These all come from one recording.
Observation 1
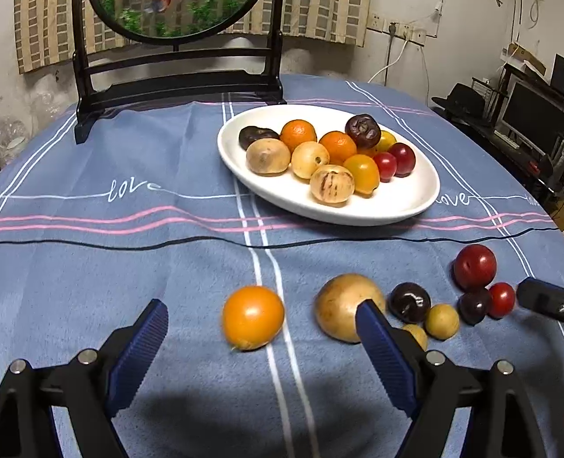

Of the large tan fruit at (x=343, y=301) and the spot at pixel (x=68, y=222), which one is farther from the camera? the spot at pixel (x=68, y=222)
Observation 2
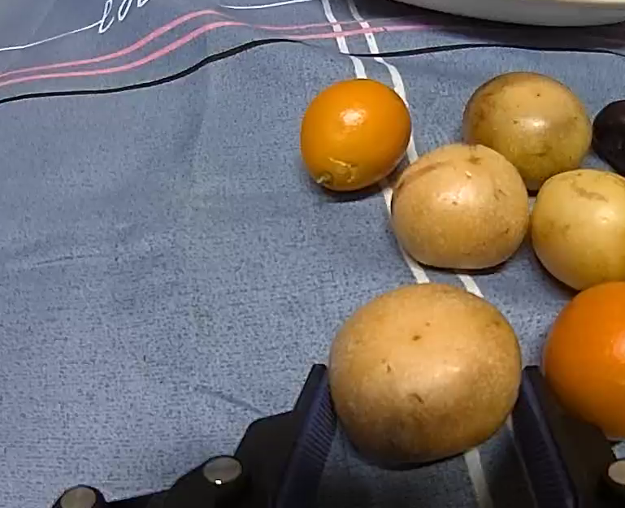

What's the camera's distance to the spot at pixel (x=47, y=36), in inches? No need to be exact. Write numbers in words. ten inches
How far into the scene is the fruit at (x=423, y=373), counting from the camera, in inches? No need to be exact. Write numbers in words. four inches
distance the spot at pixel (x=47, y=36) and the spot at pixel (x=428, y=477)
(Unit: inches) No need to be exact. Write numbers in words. twelve inches
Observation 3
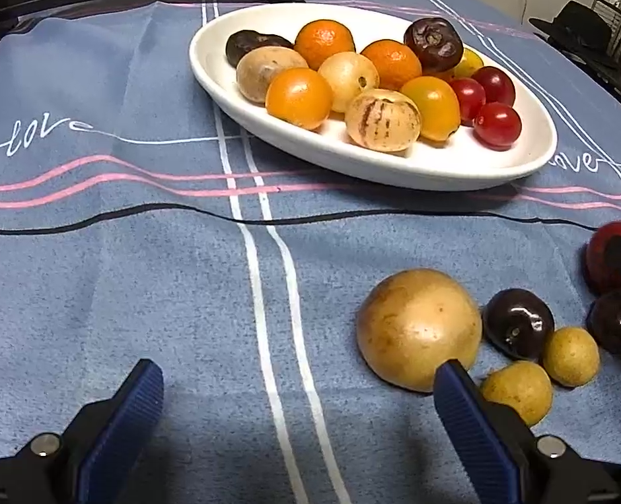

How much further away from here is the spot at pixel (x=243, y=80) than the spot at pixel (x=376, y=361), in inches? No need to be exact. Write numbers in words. four inches
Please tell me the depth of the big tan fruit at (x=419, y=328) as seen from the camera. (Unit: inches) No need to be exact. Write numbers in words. five inches
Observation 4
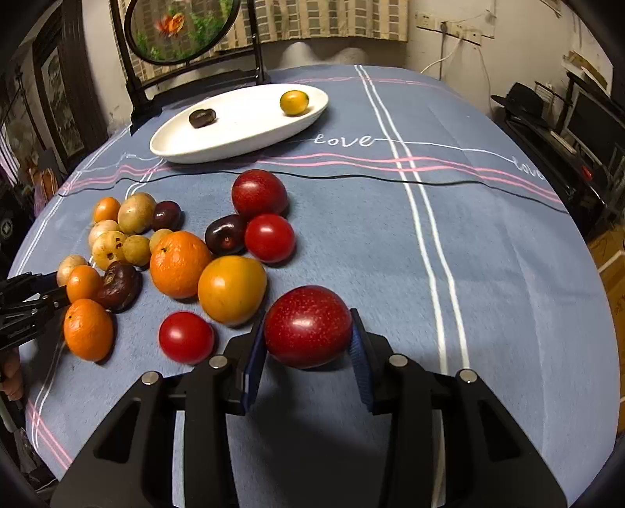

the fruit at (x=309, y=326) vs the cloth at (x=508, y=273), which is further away the cloth
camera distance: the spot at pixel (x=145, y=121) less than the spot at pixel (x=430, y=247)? no
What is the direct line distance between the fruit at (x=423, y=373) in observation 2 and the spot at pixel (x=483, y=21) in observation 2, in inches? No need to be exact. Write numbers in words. eight inches
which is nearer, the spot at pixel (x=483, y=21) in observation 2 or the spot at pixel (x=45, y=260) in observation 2 the spot at pixel (x=45, y=260) in observation 2
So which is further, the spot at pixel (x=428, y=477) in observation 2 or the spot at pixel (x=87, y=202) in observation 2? the spot at pixel (x=87, y=202) in observation 2
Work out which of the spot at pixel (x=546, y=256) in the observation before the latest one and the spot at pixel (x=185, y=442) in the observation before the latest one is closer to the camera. the spot at pixel (x=185, y=442) in the observation before the latest one
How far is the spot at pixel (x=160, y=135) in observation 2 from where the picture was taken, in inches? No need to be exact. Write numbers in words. eight inches
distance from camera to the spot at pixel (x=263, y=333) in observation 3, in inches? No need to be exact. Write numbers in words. six inches
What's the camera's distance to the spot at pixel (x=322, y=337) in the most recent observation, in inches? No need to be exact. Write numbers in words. four inches
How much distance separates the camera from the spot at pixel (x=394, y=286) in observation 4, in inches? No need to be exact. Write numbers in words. five inches
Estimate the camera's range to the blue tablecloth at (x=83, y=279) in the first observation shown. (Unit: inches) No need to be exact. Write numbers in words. six inches
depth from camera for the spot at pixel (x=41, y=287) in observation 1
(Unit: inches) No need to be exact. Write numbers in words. six inches
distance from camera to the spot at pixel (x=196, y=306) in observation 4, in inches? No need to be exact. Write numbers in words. six inches
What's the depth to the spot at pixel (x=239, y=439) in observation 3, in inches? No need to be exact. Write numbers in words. five inches
